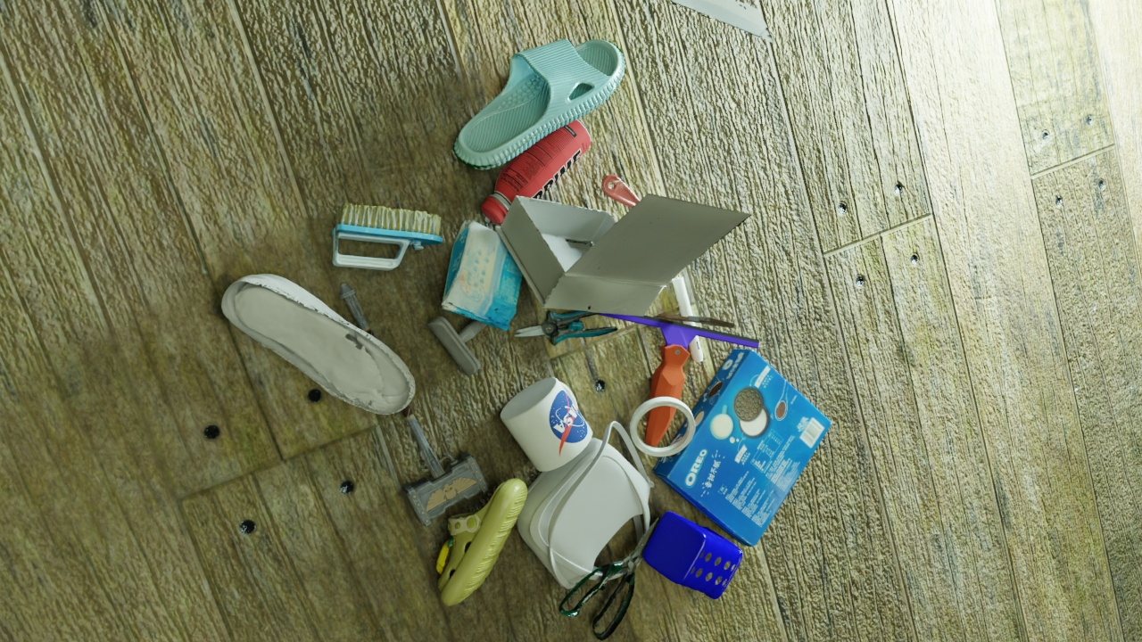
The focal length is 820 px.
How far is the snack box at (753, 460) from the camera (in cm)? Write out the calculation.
Opposite edges: (785, 379), (700, 511)
True span parallel to the image plane ≈ 23.9 cm
Span in pixels = √((785 - 700)² + (511 - 379)²) = 157 px
Depth = focal length × true span / span in pixels = 820 × 23.9 / 157 = 124.8 cm
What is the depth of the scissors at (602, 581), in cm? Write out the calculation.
Opposite edges: (559, 612), (657, 520)
True span parallel to the image plane ≈ 19.4 cm
Span in pixels = √((657 - 559)² + (612 - 520)²) = 134 px
Depth = focal length × true span / span in pixels = 820 × 19.4 / 134 = 118.7 cm
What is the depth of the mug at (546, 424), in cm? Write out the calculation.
Opposite edges: (525, 388), (574, 458)
True span parallel to the image plane ≈ 11.6 cm
Span in pixels = √((574 - 525)² + (458 - 388)²) = 85 px
Depth = focal length × true span / span in pixels = 820 × 11.6 / 85 = 111.9 cm
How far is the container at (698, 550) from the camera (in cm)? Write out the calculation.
Opposite edges: (651, 534), (734, 574)
True span parallel to the image plane ≈ 13.4 cm
Span in pixels = √((734 - 651)² + (574 - 534)²) = 92 px
Depth = focal length × true span / span in pixels = 820 × 13.4 / 92 = 119.4 cm
